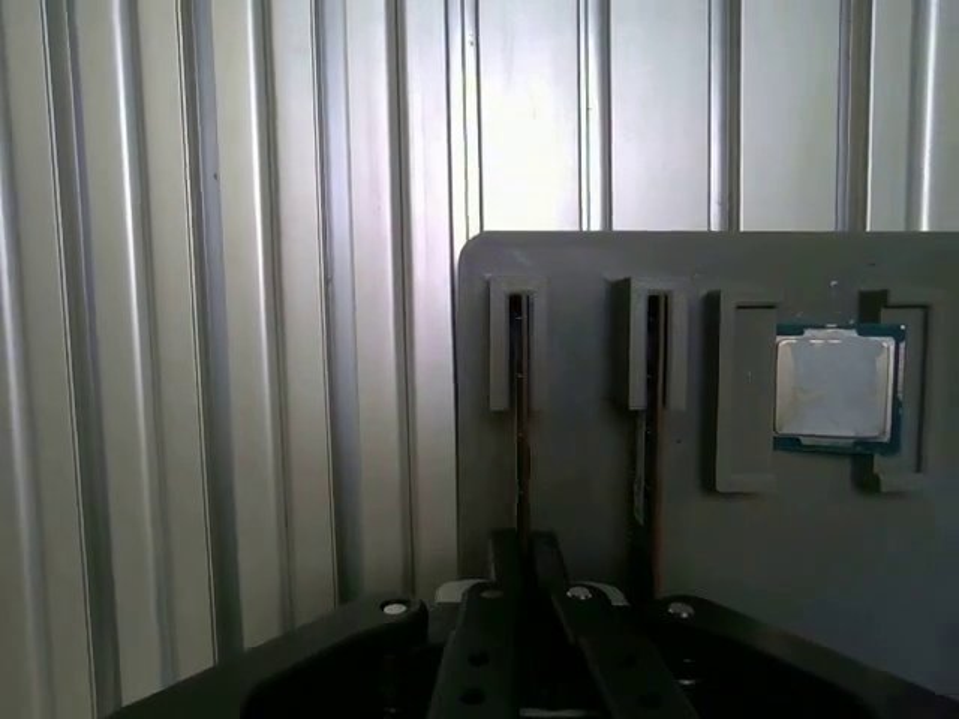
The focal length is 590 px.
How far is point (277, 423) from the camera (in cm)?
18.3
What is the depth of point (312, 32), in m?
0.174
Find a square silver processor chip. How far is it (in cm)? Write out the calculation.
Position in the image: (836, 373)
Edge pixels: (838, 450), (840, 329)
Apparent span = sqrt((840 - 838)**2 + (450 - 329)**2) = 121 px
Physical span ~ 3.5 cm
Distance from the camera = focal length * physical span / apparent span = 590 * 3.5 / 121 = 17.1 cm
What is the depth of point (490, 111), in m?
0.176
